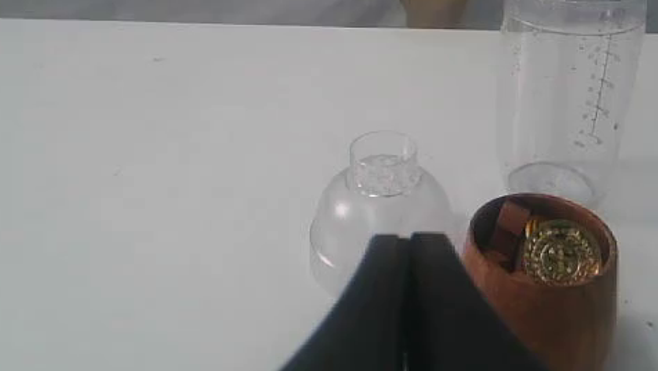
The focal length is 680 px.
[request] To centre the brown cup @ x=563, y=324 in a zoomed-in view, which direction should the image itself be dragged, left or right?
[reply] Left
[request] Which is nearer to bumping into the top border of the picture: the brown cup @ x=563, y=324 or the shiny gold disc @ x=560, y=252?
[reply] The shiny gold disc
